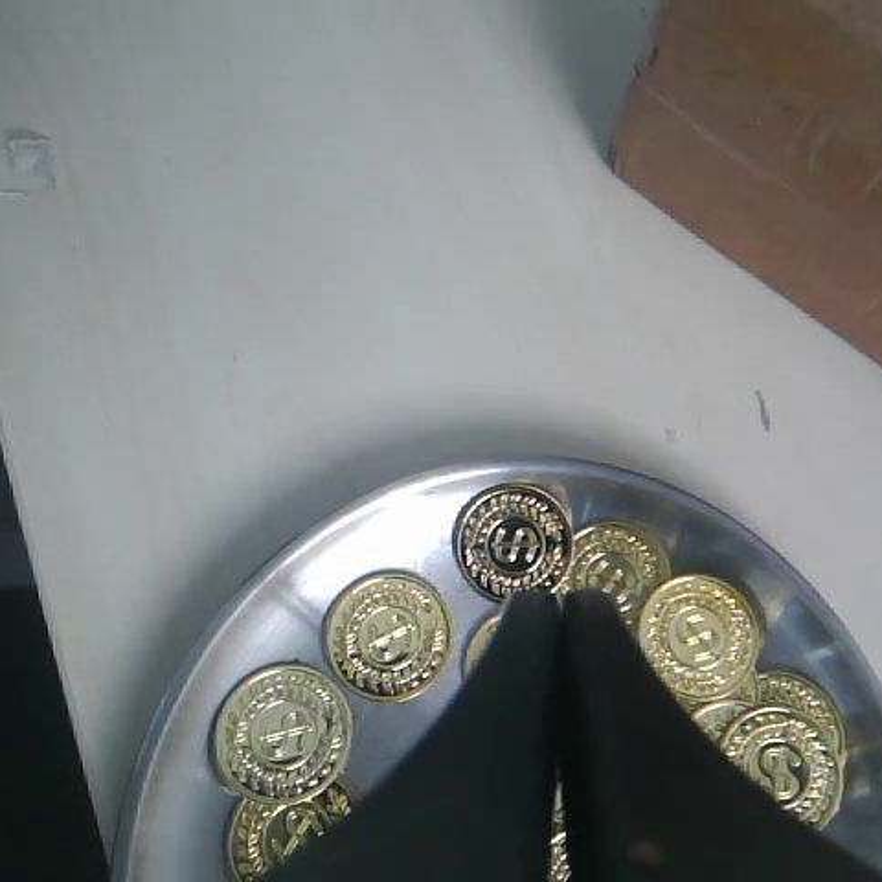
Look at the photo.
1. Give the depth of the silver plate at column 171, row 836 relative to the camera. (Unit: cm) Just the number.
22.6
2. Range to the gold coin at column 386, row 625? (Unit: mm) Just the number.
253
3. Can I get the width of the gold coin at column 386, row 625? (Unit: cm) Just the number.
3.4
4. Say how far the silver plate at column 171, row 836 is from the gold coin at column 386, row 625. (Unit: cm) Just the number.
7.1
